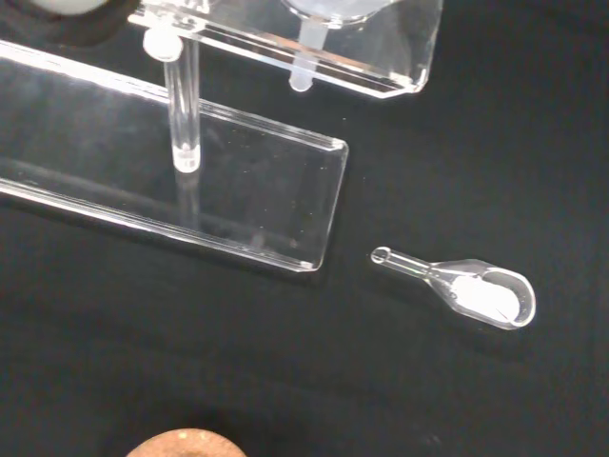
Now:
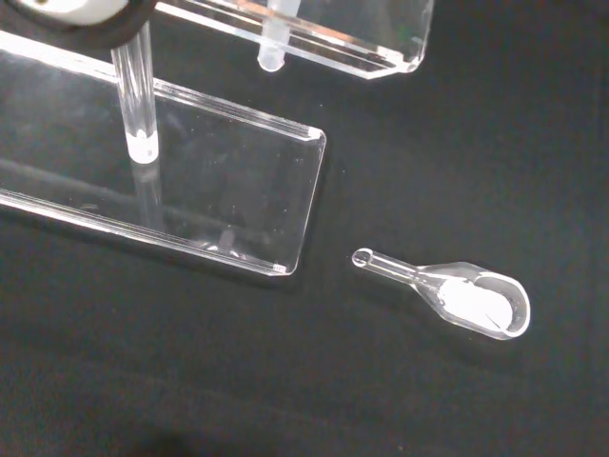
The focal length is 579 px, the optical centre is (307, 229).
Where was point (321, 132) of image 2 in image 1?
[343, 143]
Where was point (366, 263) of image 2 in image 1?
[384, 260]
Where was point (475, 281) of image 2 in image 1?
[483, 276]
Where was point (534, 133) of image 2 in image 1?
[540, 141]
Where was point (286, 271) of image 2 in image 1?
[312, 267]
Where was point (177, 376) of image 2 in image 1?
[217, 359]
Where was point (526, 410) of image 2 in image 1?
[532, 394]
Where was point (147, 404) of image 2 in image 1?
[191, 383]
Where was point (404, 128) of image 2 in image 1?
[419, 137]
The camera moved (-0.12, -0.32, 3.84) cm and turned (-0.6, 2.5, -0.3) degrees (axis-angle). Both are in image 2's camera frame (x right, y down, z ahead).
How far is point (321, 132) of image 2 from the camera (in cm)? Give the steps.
Same point in image 1: (343, 143)
Lens distortion: small
Without the rotation = (343, 143) rotated by (0.6, -2.5, 0.3) degrees = (318, 137)
Parallax in y = 137 - 132 = 5 px, too small to triangulate
Depth: about 35.8 cm
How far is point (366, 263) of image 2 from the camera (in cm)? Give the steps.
Same point in image 1: (384, 260)
Lens distortion: small
Without the rotation = (384, 260) rotated by (0.6, -2.5, 0.3) degrees = (358, 254)
Parallax in y = 254 - 263 = -9 px, too small to triangulate
Depth: about 33.6 cm
